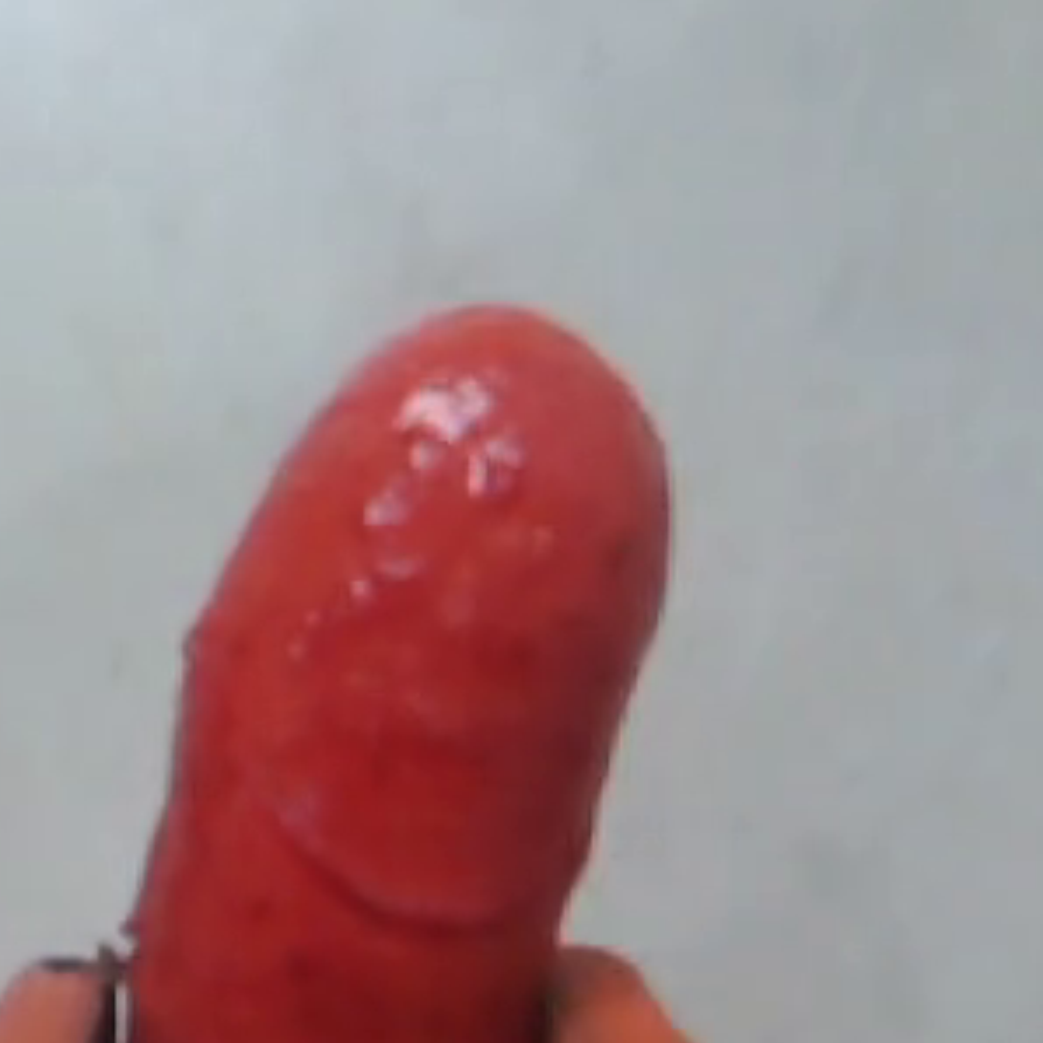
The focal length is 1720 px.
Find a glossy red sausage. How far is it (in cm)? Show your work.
Position in the image: (418, 642)
Endpoints: (142, 889), (550, 952)
Apparent size = √((550 − 142)² + (952 − 889)²) = 413 px
Real size ≈ 2.4 cm
Distance = focal length × real size / apparent size = 1720 × 2.4 / 413 = 10.0 cm
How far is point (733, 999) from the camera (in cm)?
20.8
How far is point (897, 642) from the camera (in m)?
0.207
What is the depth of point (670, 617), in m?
0.209
